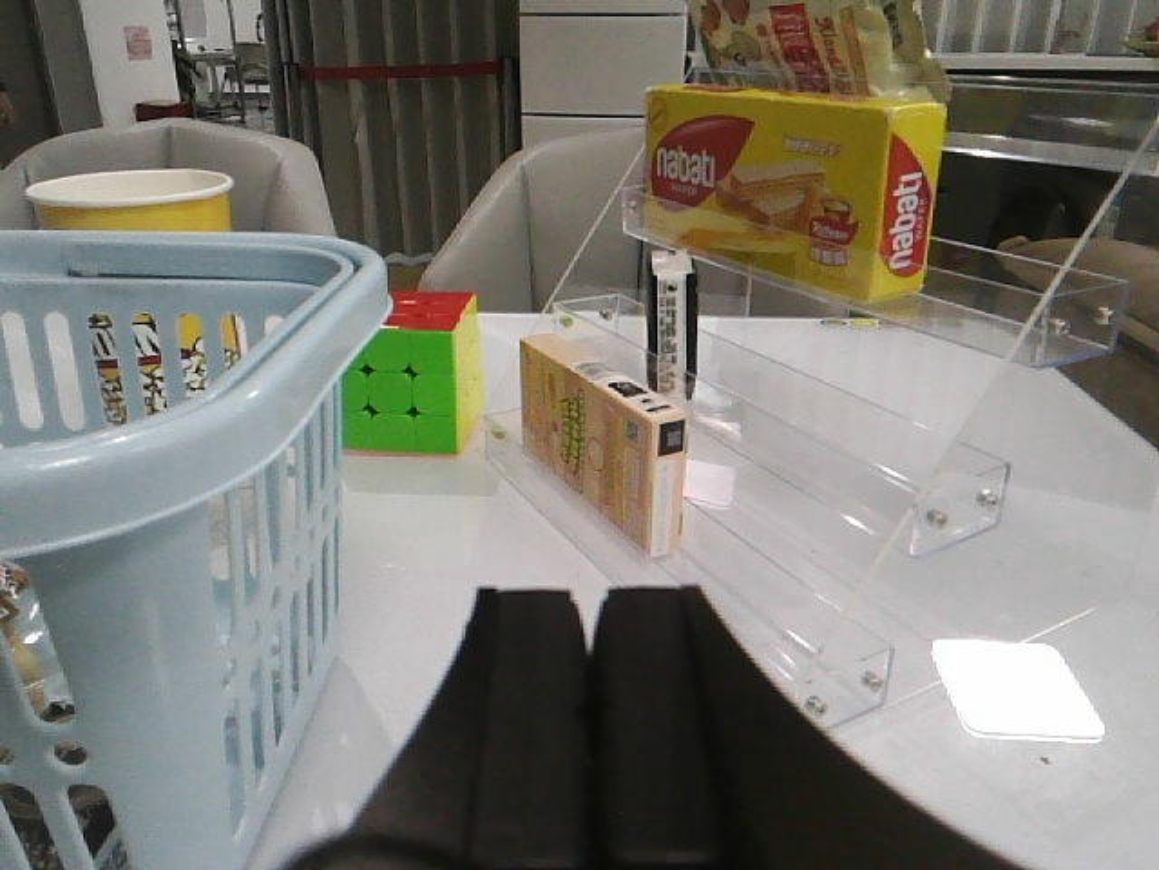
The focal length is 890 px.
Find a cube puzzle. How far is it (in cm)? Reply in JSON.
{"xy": [413, 372], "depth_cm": 58.6}
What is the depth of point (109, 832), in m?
0.261
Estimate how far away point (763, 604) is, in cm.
45.6
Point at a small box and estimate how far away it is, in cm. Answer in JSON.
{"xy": [602, 437], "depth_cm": 50.1}
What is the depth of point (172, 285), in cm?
38.0
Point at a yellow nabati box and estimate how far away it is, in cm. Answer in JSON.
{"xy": [797, 182], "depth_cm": 45.1}
